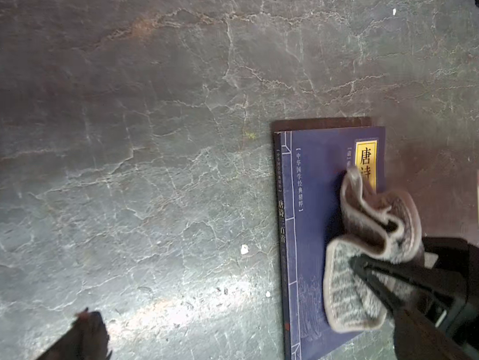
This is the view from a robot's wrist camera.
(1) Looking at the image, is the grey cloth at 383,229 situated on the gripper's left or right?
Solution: right
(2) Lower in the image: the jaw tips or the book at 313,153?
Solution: the jaw tips
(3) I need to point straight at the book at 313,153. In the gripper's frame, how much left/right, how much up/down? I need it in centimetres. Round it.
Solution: right by 5 cm, down by 2 cm
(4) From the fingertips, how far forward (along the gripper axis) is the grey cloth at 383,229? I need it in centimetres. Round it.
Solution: 12 cm
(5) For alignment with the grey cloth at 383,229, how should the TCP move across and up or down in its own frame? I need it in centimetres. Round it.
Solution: right by 10 cm, down by 6 cm
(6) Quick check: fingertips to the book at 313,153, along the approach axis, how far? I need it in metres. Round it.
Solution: 0.16 m
